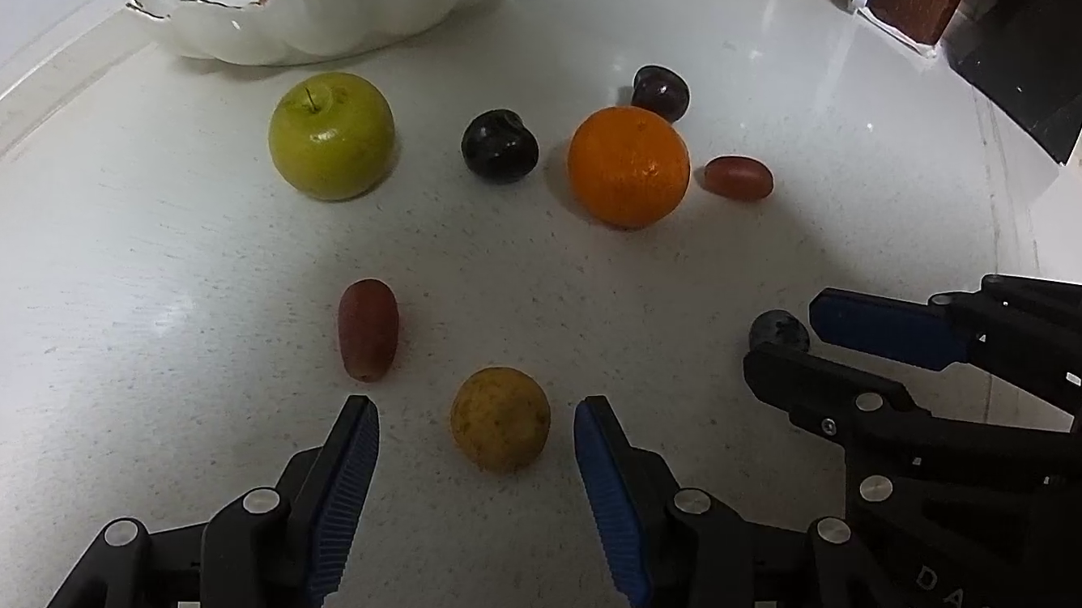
**Looking at the picture, would you say the blueberry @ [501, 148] is left or right of the white scalloped bowl @ [208, 10]?**
right

**in this photo, which way does the yellow-green fruit @ [501, 408] have to slide to end up at the white scalloped bowl @ [208, 10]: right or left?**
left

**Based on the image, is the yellow-green fruit @ [501, 408] less than 1 centimeter across? Reply YES or NO.**
NO

**To head to the blueberry, should the yellow-green fruit @ [501, 408] move down or up in the image?**
up

